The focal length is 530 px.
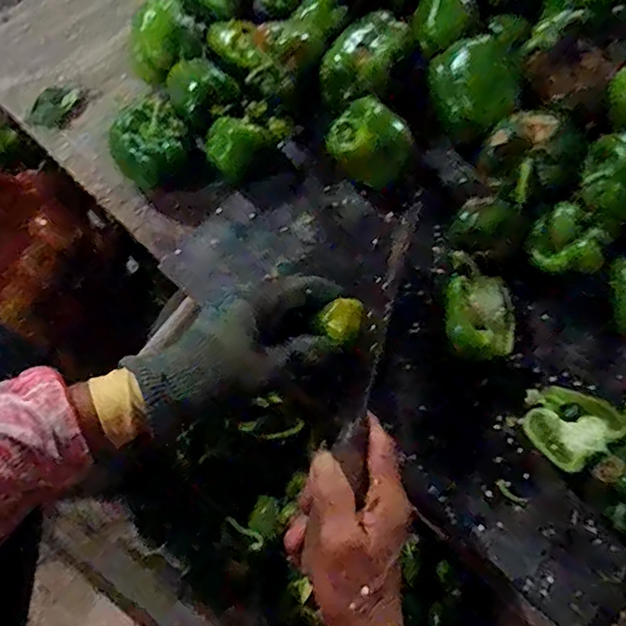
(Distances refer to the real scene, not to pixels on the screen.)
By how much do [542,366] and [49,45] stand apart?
602 millimetres

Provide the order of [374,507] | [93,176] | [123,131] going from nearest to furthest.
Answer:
[374,507], [123,131], [93,176]

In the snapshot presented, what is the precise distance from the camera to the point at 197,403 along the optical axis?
0.680 meters

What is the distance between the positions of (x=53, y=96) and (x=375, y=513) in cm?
52.1

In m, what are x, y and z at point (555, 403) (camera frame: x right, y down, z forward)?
(0.197, 0.073, 0.431)

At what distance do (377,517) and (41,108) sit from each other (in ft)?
1.694

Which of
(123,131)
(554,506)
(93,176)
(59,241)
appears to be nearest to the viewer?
(554,506)

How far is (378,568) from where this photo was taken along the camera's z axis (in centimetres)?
31.2

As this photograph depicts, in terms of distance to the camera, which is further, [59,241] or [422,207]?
[59,241]

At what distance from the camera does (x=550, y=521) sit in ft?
1.354

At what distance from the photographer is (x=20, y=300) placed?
0.662 metres

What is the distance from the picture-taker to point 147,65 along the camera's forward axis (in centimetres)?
51.4

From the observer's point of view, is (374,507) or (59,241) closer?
(374,507)

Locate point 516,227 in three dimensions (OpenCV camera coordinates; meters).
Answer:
(0.170, -0.071, 0.443)

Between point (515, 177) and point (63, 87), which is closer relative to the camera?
point (515, 177)

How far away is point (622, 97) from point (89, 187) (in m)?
0.470

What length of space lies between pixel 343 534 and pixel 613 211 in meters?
0.314

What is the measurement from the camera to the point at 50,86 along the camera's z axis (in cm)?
55.9

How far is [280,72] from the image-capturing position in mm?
498

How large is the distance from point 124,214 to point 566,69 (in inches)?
16.23

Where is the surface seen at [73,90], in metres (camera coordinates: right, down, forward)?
(-0.250, -0.233, 0.556)

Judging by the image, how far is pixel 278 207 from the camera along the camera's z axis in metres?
0.496

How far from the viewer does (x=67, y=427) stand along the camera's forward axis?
335mm
